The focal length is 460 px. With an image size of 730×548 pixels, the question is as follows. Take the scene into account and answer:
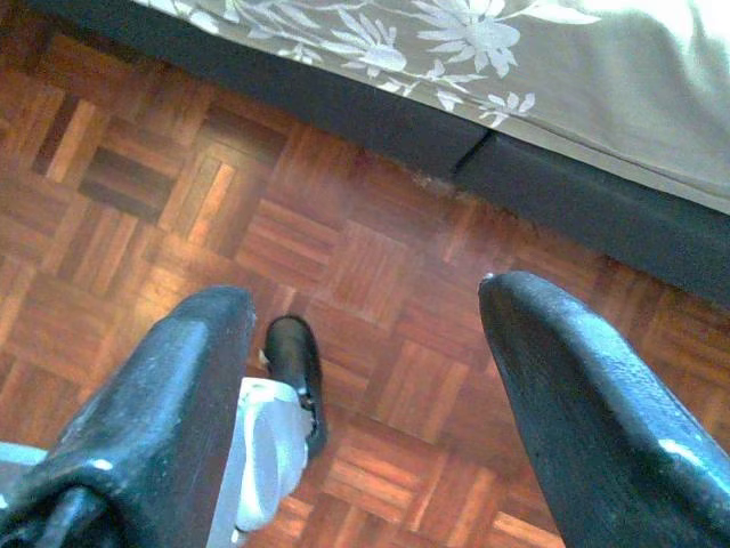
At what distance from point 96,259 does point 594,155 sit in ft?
2.220

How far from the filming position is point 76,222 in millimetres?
686

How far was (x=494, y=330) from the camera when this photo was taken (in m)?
0.099

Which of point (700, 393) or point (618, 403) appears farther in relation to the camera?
point (700, 393)

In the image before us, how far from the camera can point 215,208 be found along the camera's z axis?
27.11 inches

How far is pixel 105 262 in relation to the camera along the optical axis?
0.684m

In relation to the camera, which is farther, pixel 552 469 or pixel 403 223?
pixel 403 223

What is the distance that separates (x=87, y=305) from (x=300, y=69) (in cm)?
47.5

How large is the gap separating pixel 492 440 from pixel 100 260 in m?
0.646

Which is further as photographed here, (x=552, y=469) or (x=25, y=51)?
(x=25, y=51)

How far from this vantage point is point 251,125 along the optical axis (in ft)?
2.261

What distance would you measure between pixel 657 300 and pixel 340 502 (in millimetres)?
574

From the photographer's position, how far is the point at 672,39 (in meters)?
0.303

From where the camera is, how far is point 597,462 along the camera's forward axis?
0.202 ft

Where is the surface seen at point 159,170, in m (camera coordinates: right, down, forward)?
(-0.303, -0.146, 0.689)

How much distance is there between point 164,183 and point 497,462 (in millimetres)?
656

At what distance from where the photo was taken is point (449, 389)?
68.8 centimetres

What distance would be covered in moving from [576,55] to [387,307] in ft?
1.411

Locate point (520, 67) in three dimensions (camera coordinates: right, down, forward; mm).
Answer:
(130, -163, 371)

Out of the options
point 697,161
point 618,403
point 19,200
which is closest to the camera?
point 618,403

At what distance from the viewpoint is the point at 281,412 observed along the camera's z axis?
0.382 meters

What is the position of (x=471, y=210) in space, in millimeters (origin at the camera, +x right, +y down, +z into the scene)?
(168, -87, 694)

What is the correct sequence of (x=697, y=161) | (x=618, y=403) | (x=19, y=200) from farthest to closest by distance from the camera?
(x=19, y=200), (x=697, y=161), (x=618, y=403)
